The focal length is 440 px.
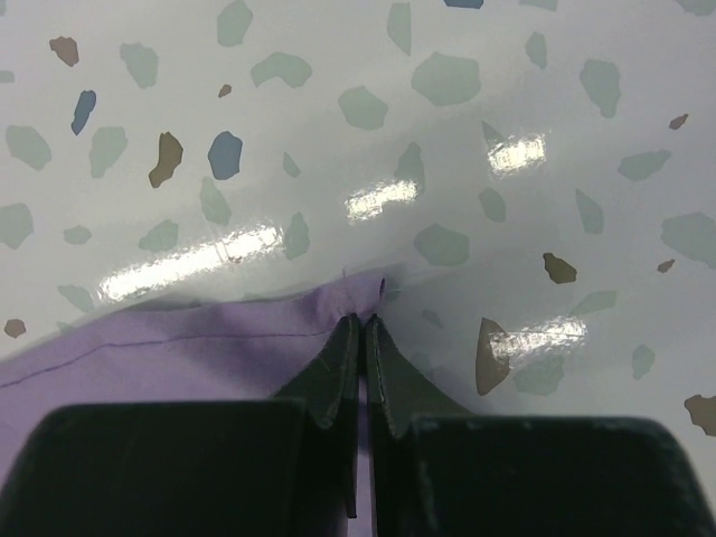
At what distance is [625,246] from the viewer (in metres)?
0.134

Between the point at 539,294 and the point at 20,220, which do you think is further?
the point at 20,220

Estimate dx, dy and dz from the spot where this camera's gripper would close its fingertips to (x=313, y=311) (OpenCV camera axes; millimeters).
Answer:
(-17, -5, 5)

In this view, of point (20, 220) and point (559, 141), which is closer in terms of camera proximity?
point (559, 141)

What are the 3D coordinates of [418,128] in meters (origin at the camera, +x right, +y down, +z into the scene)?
(0.016, -0.046, 0.136)

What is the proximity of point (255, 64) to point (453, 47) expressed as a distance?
0.062 metres

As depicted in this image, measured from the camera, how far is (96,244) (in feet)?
0.532

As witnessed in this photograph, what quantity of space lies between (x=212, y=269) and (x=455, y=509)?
0.143 metres

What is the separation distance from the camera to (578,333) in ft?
0.468

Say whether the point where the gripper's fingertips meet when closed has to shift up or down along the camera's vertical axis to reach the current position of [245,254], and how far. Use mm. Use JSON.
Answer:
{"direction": "up", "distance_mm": 25}

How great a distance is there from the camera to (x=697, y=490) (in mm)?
31

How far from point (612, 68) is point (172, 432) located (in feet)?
0.470

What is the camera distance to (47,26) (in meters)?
0.146

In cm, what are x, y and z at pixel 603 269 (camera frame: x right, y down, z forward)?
(7.4, -0.2, 13.7)

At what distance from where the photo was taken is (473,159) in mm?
135

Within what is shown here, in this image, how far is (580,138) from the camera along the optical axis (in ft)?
0.425

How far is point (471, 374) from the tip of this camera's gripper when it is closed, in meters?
0.041

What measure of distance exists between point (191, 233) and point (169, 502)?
0.138m

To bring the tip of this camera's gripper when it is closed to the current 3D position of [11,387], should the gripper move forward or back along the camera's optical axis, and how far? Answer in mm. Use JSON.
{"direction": "forward", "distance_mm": 37}

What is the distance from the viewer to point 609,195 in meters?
0.132

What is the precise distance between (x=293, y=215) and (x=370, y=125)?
39 millimetres

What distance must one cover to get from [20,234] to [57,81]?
0.060 meters

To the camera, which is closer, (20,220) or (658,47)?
(658,47)

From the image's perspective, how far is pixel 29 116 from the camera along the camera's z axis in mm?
155

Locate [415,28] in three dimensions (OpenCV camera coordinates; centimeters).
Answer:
(1.4, -7.3, 13.0)
